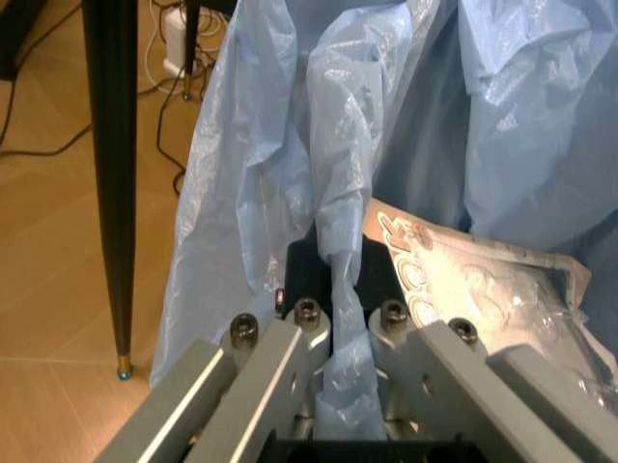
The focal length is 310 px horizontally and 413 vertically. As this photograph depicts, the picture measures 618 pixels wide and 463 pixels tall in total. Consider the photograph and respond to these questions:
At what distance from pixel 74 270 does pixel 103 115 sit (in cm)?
61.2

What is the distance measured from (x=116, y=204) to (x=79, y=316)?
1.604ft

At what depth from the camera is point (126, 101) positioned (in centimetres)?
33.6

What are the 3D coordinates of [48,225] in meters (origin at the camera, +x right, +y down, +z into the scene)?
(-0.684, -0.022, 0.824)

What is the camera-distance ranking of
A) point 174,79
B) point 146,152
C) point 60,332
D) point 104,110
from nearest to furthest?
point 104,110, point 60,332, point 146,152, point 174,79

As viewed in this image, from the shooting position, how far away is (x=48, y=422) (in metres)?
0.655

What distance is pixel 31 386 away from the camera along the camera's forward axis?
673mm

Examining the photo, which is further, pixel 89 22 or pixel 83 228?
pixel 83 228

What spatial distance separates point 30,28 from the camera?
3.489 ft

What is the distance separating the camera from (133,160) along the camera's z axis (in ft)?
1.270

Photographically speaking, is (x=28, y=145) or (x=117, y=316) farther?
(x=28, y=145)

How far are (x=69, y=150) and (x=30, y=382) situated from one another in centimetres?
51.3

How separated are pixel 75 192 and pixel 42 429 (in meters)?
0.472

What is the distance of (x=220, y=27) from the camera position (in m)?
1.402

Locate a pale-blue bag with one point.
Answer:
[290, 145]

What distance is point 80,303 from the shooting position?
2.520ft

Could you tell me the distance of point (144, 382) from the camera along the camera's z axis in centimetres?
73.1

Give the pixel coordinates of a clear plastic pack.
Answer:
(482, 289)

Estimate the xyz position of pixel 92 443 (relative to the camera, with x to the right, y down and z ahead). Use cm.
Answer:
(-45.6, 33.0, 66.3)
